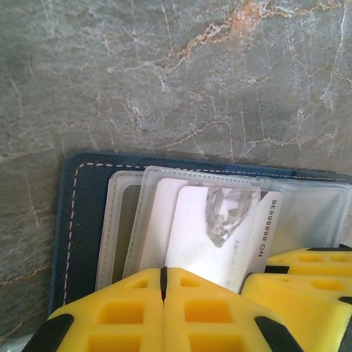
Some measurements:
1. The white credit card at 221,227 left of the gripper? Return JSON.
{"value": false}
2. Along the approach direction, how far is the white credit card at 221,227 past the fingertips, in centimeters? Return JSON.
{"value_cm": 1.9}
